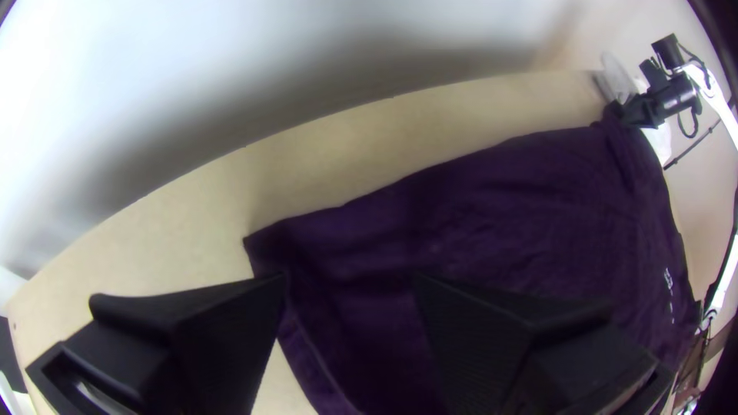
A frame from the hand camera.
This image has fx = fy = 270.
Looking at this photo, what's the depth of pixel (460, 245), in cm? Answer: 14.1 cm
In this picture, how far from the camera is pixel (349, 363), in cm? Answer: 11.3 cm
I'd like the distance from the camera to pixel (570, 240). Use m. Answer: 0.153 m
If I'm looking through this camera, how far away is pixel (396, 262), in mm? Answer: 134 mm
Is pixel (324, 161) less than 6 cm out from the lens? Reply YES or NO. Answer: NO
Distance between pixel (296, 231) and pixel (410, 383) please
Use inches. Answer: 3.9 in
